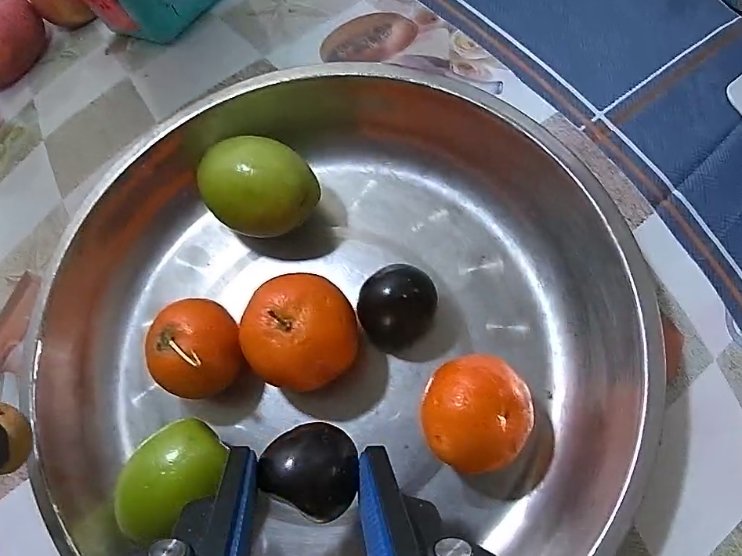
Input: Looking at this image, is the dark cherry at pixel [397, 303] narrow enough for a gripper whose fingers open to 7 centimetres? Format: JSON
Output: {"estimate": true}
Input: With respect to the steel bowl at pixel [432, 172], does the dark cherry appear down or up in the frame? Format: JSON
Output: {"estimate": "down"}
